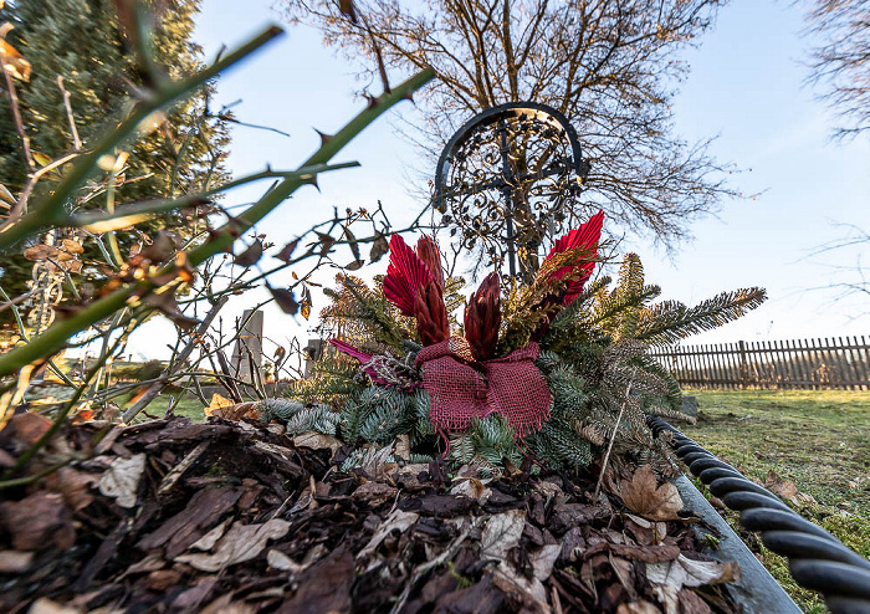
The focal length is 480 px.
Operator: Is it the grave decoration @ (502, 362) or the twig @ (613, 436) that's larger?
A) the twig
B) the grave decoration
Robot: B
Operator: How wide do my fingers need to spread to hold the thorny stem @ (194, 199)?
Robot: 0.5 cm.
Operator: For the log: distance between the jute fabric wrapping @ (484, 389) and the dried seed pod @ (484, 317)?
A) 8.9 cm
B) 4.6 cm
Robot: A
